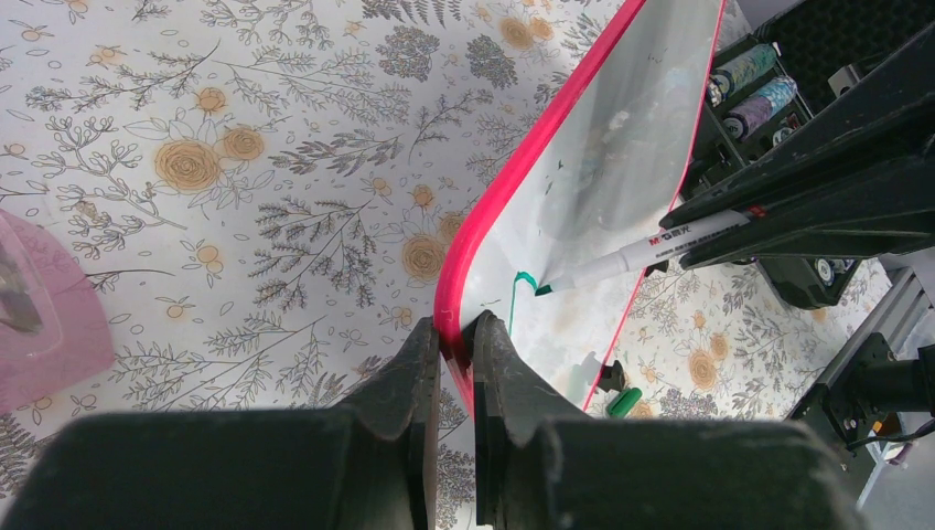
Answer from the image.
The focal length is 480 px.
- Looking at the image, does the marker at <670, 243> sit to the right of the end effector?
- yes
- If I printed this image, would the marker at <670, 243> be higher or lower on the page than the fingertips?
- In the image, the marker at <670, 243> appears higher than the fingertips.
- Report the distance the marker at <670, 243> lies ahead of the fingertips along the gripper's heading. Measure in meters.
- Looking down the gripper's axis, the fingertips are behind the marker at <670, 243> by 0.04 m.
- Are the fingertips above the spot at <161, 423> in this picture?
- Yes.
